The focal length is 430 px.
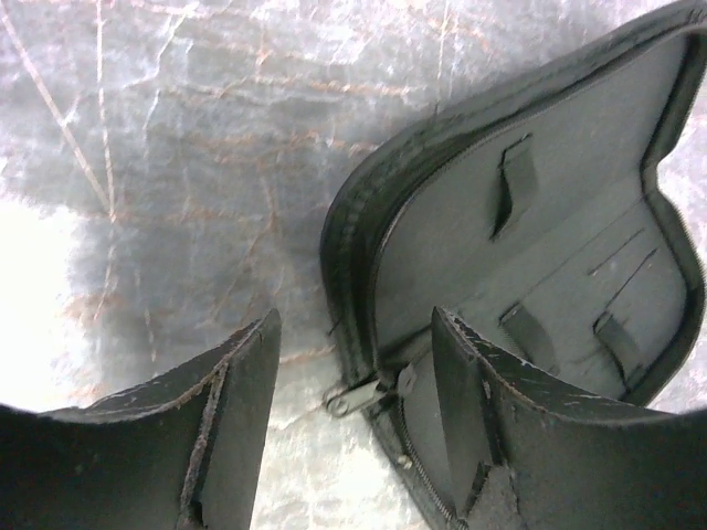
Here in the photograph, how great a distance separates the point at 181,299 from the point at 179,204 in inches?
1.18

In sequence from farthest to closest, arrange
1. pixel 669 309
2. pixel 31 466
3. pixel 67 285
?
pixel 669 309 → pixel 67 285 → pixel 31 466

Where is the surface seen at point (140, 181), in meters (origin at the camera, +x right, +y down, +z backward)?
(-0.066, -0.025, -0.129)

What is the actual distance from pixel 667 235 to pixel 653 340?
63 mm

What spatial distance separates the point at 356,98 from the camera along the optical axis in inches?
6.32

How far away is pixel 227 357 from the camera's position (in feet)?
0.332

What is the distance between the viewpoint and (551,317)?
0.704 feet

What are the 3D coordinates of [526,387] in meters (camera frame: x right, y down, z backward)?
(0.033, 0.024, -0.085)

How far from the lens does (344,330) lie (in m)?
0.146

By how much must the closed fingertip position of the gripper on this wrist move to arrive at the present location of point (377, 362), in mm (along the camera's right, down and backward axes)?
(8, 16, -8)

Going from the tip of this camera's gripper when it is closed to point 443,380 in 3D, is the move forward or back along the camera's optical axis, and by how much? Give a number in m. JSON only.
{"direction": "back", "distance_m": 0.021}

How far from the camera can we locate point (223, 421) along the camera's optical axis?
0.089 meters

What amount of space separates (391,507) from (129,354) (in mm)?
127

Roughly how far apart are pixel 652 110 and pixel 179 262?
230 mm

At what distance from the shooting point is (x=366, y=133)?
16.4 cm

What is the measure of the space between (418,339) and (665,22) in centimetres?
16.5

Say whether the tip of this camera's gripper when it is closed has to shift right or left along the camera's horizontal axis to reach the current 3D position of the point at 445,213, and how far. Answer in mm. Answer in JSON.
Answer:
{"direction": "right", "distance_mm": 31}

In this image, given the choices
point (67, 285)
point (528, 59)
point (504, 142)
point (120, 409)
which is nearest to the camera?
point (120, 409)

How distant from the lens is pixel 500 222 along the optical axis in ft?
0.570

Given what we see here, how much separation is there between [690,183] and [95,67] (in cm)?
33.6

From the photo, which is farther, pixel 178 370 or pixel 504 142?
pixel 504 142

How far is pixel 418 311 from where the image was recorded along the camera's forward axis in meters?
0.170

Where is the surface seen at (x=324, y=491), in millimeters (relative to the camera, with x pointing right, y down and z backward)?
(-14, 89, -170)

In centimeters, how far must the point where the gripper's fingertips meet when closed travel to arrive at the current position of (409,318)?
2.8

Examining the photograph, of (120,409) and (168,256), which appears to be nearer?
(120,409)

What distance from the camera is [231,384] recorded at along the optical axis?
93 mm

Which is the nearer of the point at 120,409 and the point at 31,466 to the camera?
the point at 31,466
